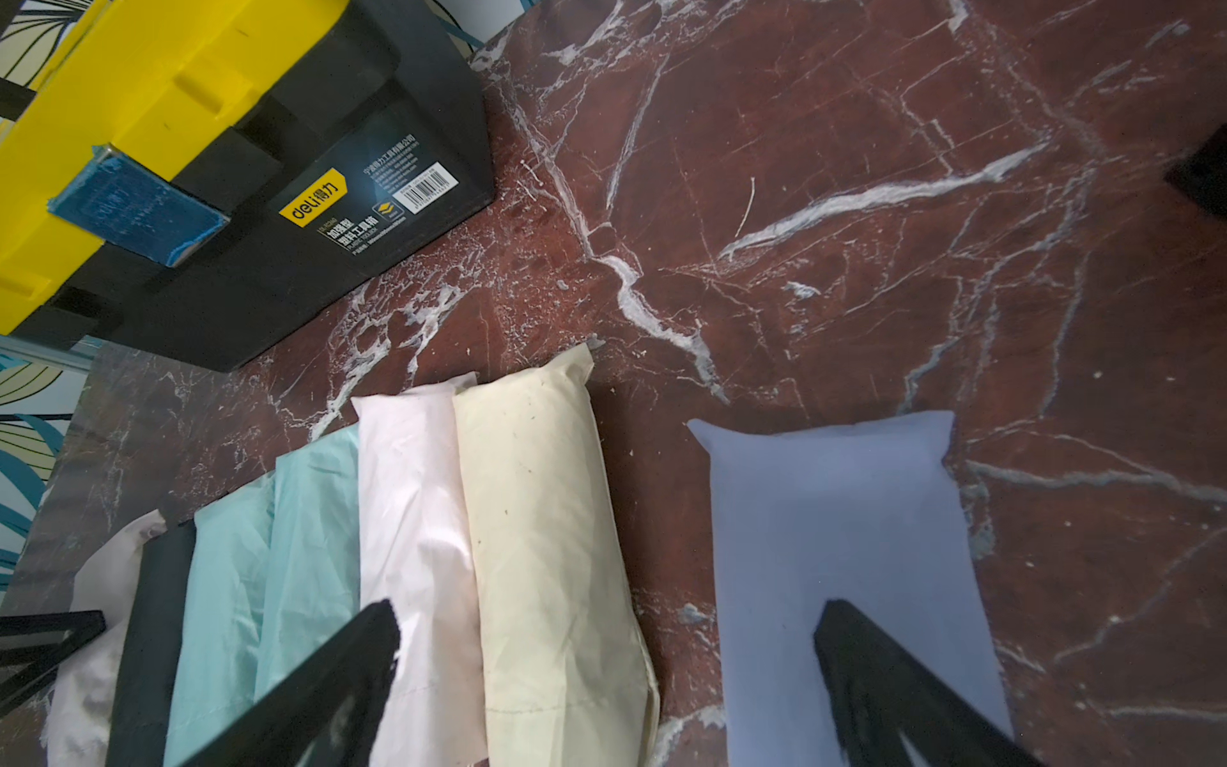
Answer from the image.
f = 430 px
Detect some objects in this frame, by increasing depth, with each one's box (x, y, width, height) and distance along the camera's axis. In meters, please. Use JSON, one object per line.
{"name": "light teal pouch", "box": [254, 425, 106, 275], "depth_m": 0.219}
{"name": "light teal pouch", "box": [164, 473, 111, 294], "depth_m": 0.240}
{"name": "black yellow toolbox", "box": [0, 0, 495, 371], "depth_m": 0.246}

